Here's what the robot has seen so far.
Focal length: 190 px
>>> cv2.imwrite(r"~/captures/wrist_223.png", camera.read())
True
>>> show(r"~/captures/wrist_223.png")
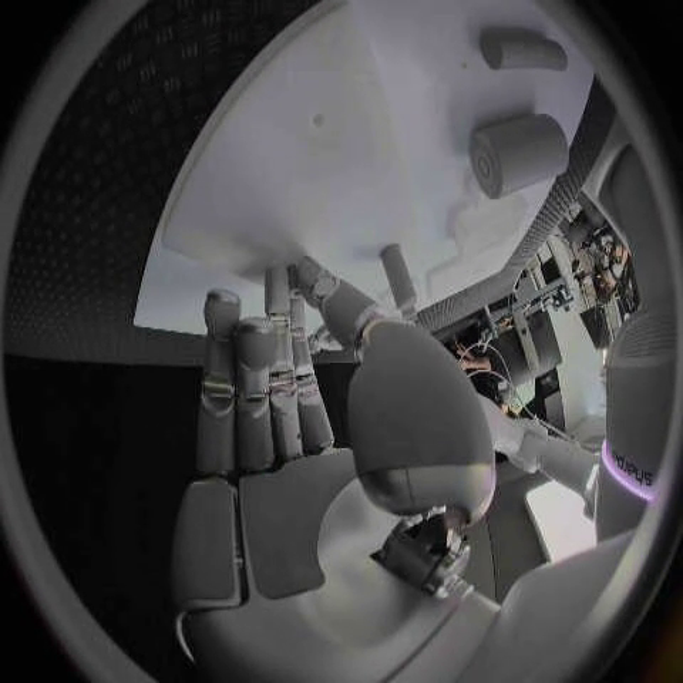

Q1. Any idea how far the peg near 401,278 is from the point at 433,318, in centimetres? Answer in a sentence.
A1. It's about 41.7 cm.

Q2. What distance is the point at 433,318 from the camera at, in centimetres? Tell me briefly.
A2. Maybe 47.9 cm.

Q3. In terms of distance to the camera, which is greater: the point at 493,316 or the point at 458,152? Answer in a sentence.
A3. The point at 493,316 is the more distant one.

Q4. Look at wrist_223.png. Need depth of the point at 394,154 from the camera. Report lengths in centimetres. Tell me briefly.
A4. 7.8 cm.

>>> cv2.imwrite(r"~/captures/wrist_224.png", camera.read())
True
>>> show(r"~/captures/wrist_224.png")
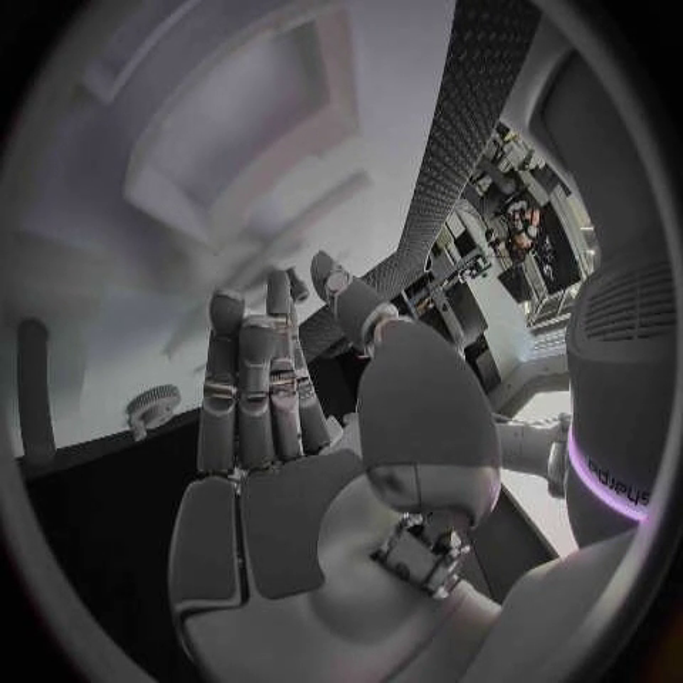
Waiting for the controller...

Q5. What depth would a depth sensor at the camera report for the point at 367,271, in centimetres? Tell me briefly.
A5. Maybe 25.2 cm.

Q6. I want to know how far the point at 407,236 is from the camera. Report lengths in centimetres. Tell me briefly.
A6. Around 24.2 cm.

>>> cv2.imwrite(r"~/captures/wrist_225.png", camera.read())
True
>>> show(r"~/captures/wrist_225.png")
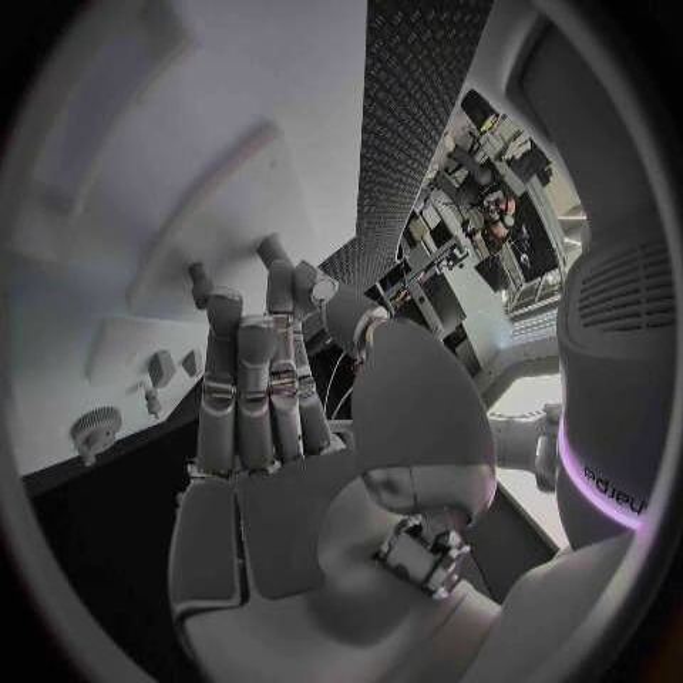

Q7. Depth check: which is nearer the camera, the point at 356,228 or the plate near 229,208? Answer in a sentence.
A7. The plate near 229,208 is in front.

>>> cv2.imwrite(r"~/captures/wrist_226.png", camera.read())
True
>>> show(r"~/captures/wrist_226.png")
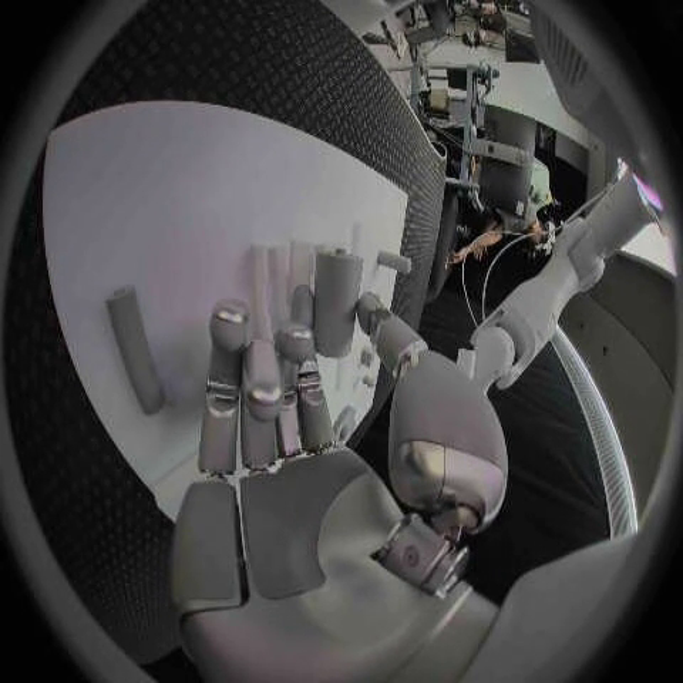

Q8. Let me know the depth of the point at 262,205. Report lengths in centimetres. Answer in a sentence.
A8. The point at 262,205 sits about 10.1 cm away.

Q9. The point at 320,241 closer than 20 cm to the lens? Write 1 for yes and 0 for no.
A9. 1

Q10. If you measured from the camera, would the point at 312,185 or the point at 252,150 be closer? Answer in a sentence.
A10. The point at 252,150 is the nearer one.

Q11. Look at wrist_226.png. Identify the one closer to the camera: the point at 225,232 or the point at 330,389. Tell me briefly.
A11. The point at 225,232, it seems.

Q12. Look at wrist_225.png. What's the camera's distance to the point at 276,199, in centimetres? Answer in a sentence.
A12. The depth is 9.9 cm.

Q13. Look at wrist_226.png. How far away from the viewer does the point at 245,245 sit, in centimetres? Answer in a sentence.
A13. That's 10.1 cm.

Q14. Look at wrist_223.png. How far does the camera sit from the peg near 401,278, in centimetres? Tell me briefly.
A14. Roughly 12.4 cm from the viewpoint.

